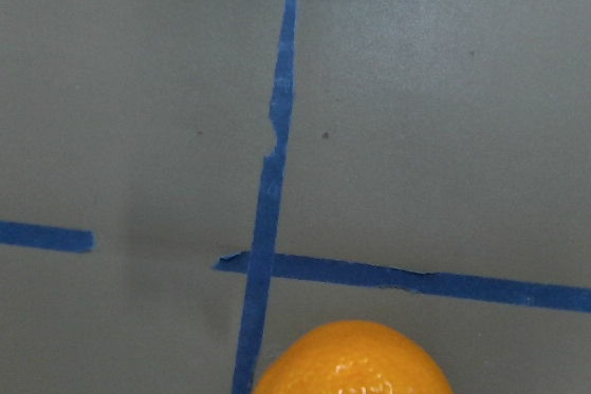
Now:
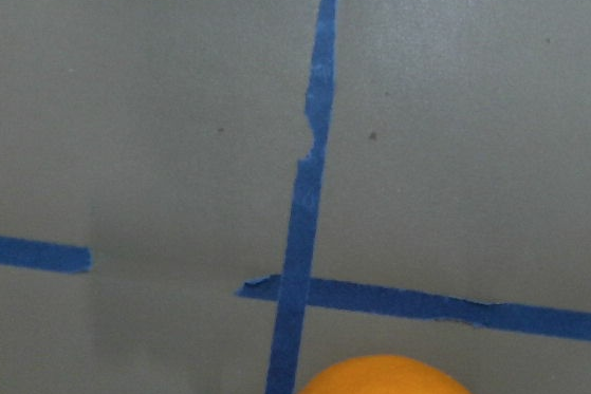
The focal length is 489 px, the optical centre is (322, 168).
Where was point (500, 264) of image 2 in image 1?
[433, 240]
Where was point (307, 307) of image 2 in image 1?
[272, 278]
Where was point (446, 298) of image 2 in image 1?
[388, 269]
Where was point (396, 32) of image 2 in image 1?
[345, 49]
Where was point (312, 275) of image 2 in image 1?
[276, 251]
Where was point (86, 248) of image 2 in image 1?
[89, 232]
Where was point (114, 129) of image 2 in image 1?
[113, 134]
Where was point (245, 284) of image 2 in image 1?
[220, 259]
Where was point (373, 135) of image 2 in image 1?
[326, 135]
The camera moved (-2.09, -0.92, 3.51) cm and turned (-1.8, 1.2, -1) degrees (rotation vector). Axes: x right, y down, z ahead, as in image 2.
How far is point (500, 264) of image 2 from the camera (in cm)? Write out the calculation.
Same point in image 1: (433, 240)
Lens distortion: small
Without the rotation = (433, 240) rotated by (1.8, -1.2, 1) degrees = (421, 226)
Disparity in x = 421 − 500 = -79 px
Pixels from centre = 421 − 322 = 99 px
Depth = (focal length × move right − pixels from centre × move ahead) ÷ disparity = (489 × (-2.09) − 99 × 3.51) ÷ (-79) = (-1022.01 − 347.49) ÷ (-79) = -1369.5 ÷ (-79) = 17.3 cm
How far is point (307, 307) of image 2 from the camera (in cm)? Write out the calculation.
Same point in image 1: (272, 278)
Lens distortion: small
Without the rotation = (272, 278) rotated by (1.8, -1.2, 1) degrees = (260, 261)
Disparity in x = 260 − 307 = -47 px
Pixels from centre = 260 − 322 = -62 px
Depth = (focal length × move right − pixels from centre × move ahead) ÷ disparity = (489 × (-2.09) − (-62) × 3.51) ÷ (-47) = (-1022.01 − (-217.62)) ÷ (-47) = -804.39 ÷ (-47) = 17.1 cm
